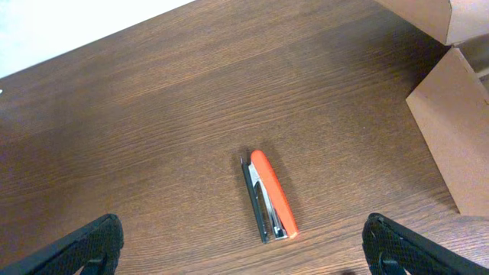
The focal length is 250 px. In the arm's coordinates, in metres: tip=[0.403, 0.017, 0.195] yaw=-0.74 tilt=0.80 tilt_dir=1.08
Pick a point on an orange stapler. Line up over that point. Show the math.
Orange stapler: pixel (269, 194)
Where the gripper would land: (285, 222)
Gap right in the image ≈ -0.016 m
Gap up in the image ≈ 0.030 m
Image right, in the arm's axes = (cos(yaw), sin(yaw)) = (cos(-0.74), sin(-0.74)) = (0.738, -0.674)
Image up, in the arm's axes = (-sin(yaw), cos(yaw)) = (0.674, 0.738)
Move = gap right × image right + gap up × image up = -0.016 × (0.738, -0.674) + 0.030 × (0.674, 0.738) = (0.008, 0.033) m
New position = tip + move = (0.403, 0.017) + (0.008, 0.033) = (0.411, 0.050) m
Distance to move = √(0.008² + 0.033²) = 0.034 m
Lined up before the move (within 0.02 m)? 0.034 ≥ 0.02, so no
